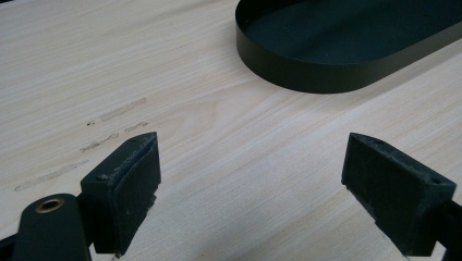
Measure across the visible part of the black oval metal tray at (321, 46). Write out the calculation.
Physical span ≈ 19.1 cm
Opposite edges: (238, 46), (444, 46)
Apparent span = 444 − 238 = 206 px
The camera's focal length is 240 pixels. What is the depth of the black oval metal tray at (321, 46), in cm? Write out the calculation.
Distance = focal length × physical span ÷ apparent span = 240 × 19.1 ÷ 206 = 22.3 cm
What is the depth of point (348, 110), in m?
0.187
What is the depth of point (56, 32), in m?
0.287
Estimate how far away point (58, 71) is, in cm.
24.1
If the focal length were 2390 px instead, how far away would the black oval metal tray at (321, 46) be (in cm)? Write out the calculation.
Distance = focal length × physical span ÷ apparent span = 2390 × 19.1 ÷ 206 = 221.6 cm
